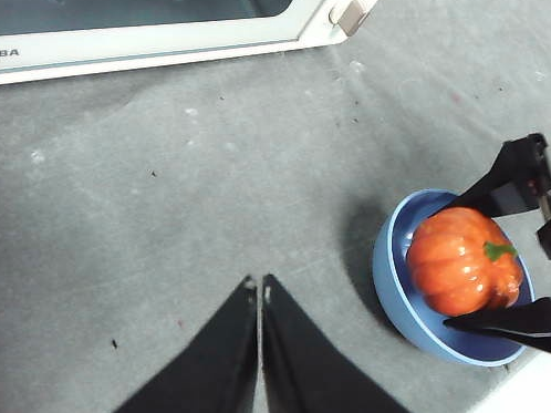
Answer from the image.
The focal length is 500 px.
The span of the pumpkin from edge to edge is 74 millimeters.
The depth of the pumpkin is 348 millimeters.
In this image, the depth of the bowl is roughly 353 millimeters.
